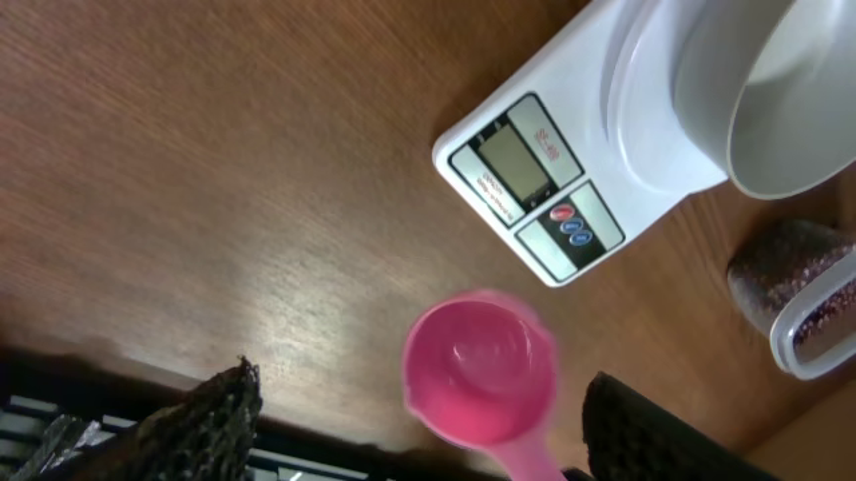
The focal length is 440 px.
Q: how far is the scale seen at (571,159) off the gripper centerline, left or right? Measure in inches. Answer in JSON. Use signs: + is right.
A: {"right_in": 3.2}
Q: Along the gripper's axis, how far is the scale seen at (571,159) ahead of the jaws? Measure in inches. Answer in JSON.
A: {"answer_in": 6.7}
